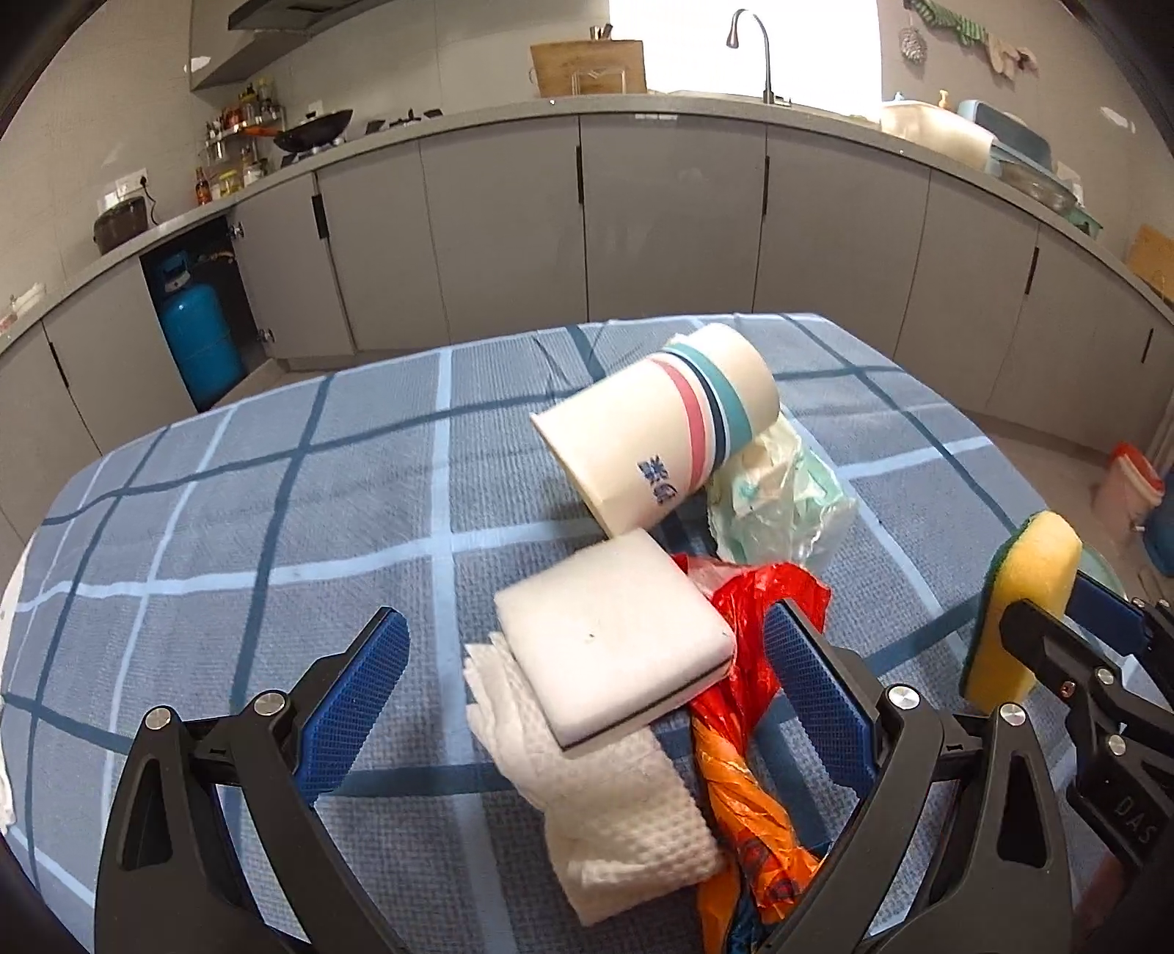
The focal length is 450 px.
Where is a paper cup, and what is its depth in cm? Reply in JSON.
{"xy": [646, 435], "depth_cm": 15.3}
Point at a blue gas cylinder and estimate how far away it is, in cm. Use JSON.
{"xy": [221, 376], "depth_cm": 128.9}
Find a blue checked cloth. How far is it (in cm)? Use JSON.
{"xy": [234, 544], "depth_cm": 20.6}
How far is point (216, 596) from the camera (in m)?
0.18
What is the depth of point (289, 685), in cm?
14.8
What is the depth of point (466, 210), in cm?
100.7
